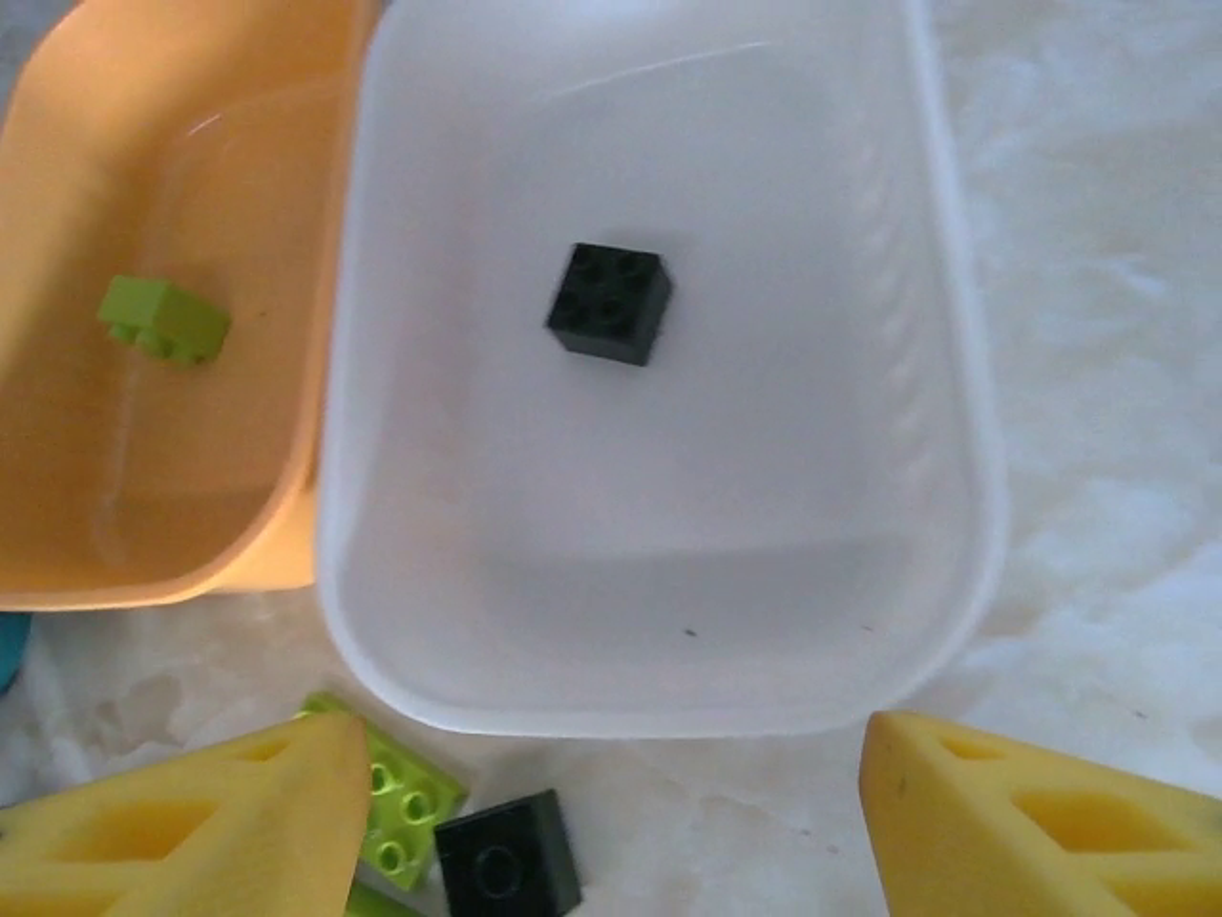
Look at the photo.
Operator: Which half of the photo, right or left, would you crop off to keep the lime-green brick seen at (176, 325)?
1) left 2) right
Robot: 2) right
Operator: Between saying the lime-green brick seen at (176, 325) is on the photo's right and saying it is on the photo's left, which is accurate, the first or the second?
1) the first 2) the second
Robot: 2) the second
